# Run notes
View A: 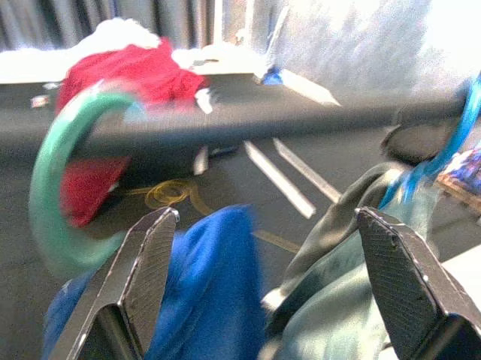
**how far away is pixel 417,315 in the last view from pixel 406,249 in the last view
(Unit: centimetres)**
1.6

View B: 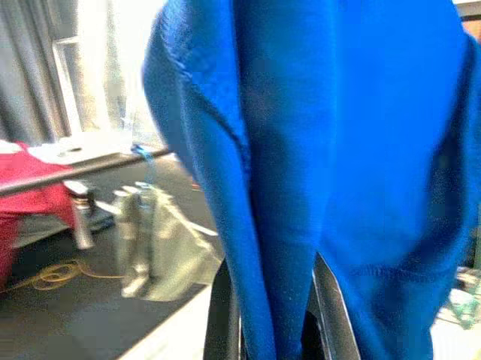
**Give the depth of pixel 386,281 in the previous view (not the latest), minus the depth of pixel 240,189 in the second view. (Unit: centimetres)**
2.6

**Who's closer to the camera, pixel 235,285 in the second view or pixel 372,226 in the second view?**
pixel 235,285 in the second view

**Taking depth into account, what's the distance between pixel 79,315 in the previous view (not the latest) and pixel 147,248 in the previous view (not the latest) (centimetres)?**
2.2

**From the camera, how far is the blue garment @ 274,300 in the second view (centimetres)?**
6.7

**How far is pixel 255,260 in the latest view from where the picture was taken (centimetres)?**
6.4

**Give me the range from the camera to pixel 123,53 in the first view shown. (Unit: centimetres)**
125.5

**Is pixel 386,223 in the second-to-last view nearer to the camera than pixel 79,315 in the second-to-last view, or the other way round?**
pixel 79,315 in the second-to-last view

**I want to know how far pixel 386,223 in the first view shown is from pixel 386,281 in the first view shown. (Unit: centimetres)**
1.7

